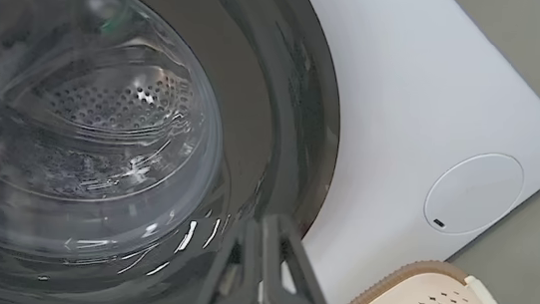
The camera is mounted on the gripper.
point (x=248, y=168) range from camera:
440mm.
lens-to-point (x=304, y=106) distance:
396mm.
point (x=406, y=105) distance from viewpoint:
448mm.
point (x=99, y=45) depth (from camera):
423mm.
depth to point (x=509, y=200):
546mm.
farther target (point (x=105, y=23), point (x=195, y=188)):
Point (x=195, y=188).
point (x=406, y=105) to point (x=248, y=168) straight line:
155mm.
